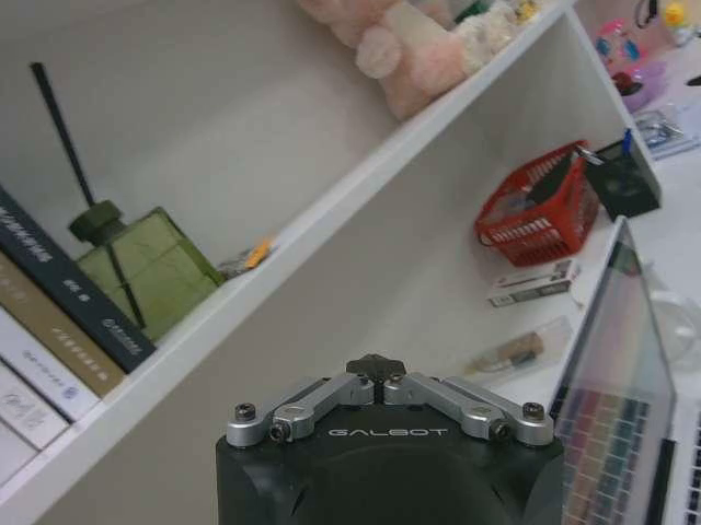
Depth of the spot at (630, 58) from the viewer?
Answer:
The z-distance from the camera to the spot at (630, 58) is 1.357 m.
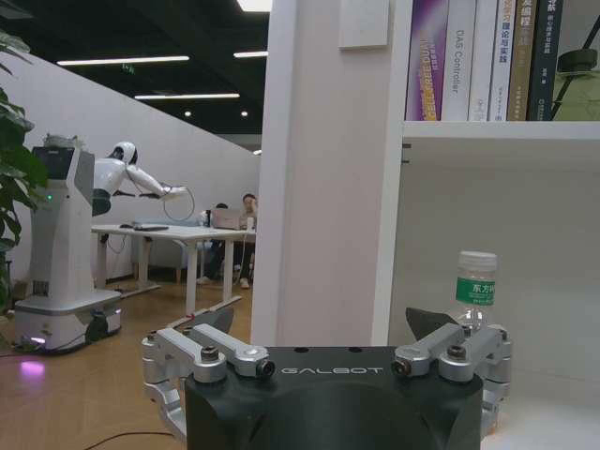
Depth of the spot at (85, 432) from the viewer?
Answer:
The z-distance from the camera to the spot at (85, 432) is 1.532 m.
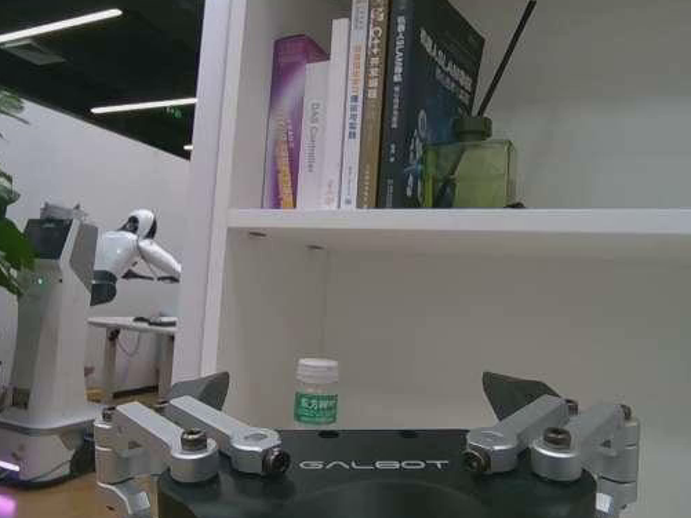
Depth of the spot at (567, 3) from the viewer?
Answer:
The z-distance from the camera to the spot at (567, 3) is 0.656 m.
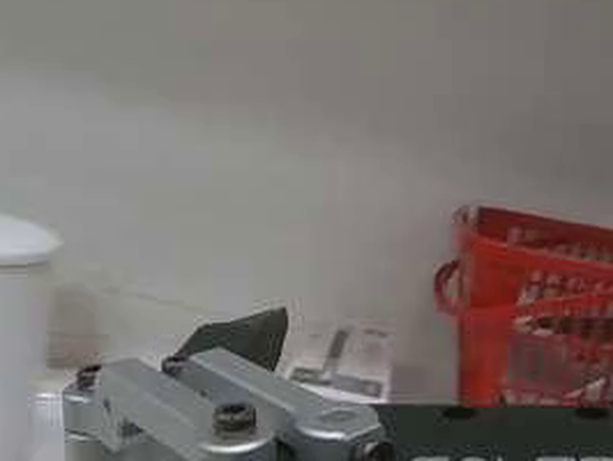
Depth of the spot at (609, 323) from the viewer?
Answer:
The z-distance from the camera to the spot at (609, 323) is 0.449 m.
